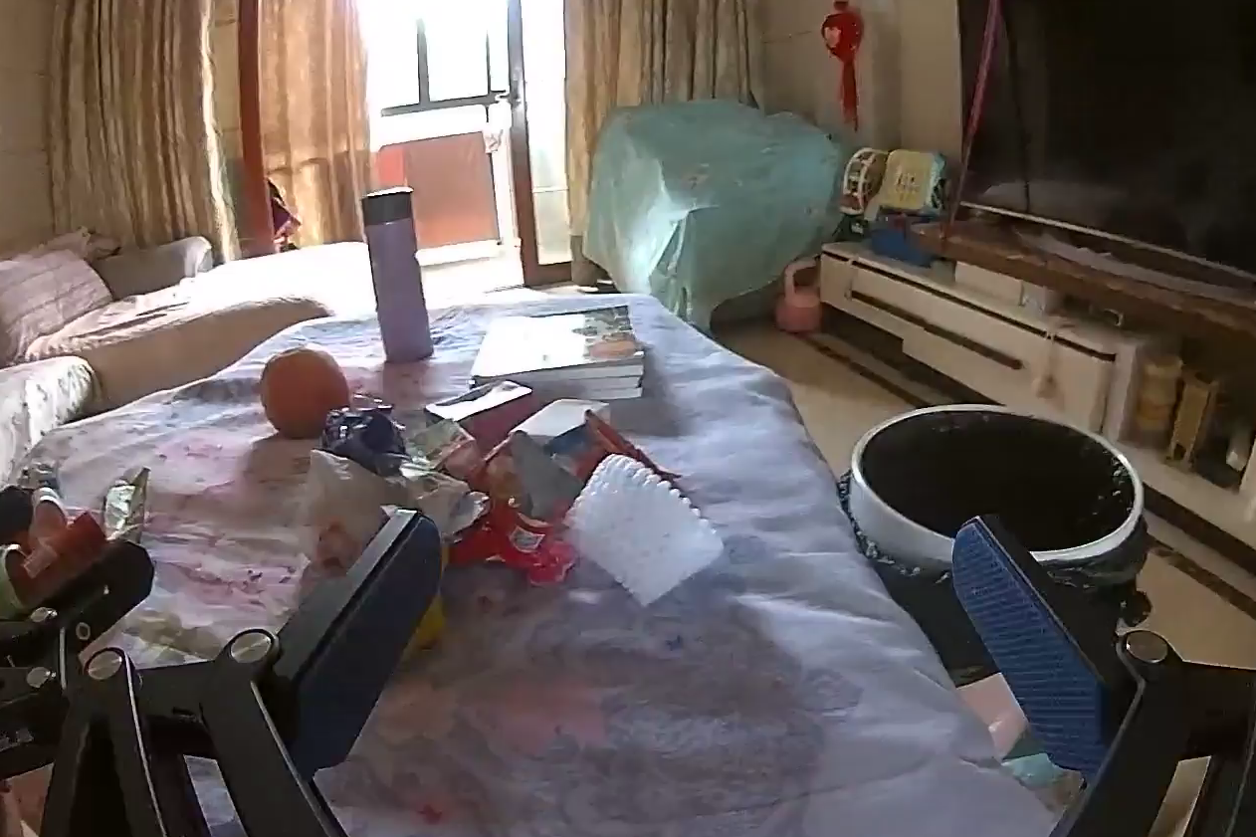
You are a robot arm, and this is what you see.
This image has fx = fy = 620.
### Suppose both were swapped for identical balls at the same spots. Which ball would appear larger, the TV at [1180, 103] or the purple flask?
The purple flask.

### From the camera's viewpoint, on which side of the TV is the white foam block at [633, 524] not located: left or right?
Right.

### For the TV and the white foam block at [633, 524] to be equally far from the camera by moving only the white foam block at [633, 524], should the white foam block at [633, 524] go away from the camera or toward the camera?
Away from the camera.

### Assuming grippers parked at each side edge of the image and the closer one picks things up, will the left gripper pick up the TV?
No.

### If the white foam block at [633, 524] were packed so it is in the same image column as the purple flask, would that mean pushing it left?
Yes.

